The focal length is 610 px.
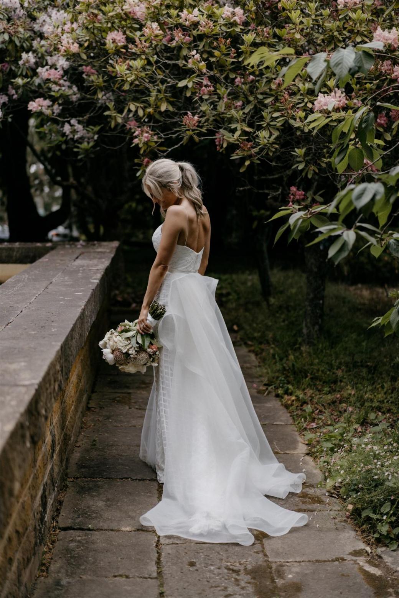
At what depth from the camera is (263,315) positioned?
927cm

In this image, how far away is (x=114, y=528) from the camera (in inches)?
138

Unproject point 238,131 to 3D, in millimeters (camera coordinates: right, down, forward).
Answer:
(340, -1448, 5301)

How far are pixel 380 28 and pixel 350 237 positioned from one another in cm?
293

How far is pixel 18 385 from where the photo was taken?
2488 millimetres

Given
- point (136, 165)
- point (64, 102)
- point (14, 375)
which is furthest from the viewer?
point (136, 165)

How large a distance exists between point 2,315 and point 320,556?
2382mm

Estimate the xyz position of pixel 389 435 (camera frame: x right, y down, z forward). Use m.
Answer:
(1.51, 1.09, 4.87)

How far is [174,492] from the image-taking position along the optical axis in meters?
3.80

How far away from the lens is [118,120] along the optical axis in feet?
19.0

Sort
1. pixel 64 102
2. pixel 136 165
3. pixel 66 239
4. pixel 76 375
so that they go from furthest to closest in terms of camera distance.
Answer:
pixel 66 239
pixel 136 165
pixel 64 102
pixel 76 375

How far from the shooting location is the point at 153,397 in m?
4.40

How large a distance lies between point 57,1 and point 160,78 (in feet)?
5.00

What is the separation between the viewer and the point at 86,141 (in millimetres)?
7355

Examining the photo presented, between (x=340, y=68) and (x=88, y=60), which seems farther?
(x=88, y=60)

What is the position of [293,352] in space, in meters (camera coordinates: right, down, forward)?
(1.11, 0.63, 7.20)

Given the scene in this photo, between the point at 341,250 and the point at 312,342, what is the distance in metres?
5.09

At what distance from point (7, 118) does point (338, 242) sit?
5.59 meters

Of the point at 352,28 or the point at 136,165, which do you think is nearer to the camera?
the point at 352,28

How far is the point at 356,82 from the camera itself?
520 cm

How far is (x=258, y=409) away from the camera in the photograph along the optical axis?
577 cm

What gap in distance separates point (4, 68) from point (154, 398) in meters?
4.42

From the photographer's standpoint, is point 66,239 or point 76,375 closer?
point 76,375
